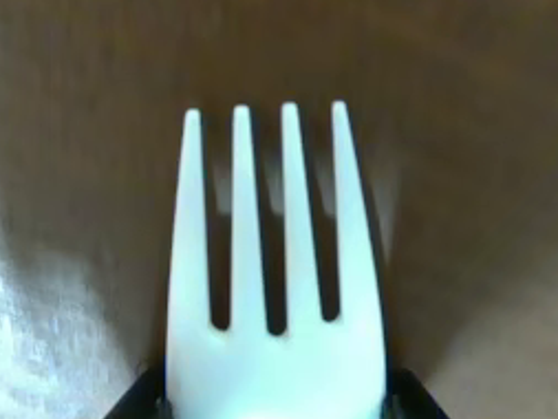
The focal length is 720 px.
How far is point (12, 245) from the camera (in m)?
0.085
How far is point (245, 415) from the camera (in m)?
0.087
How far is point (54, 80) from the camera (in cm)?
7.6
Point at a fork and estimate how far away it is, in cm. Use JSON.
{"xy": [272, 395], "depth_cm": 8.7}
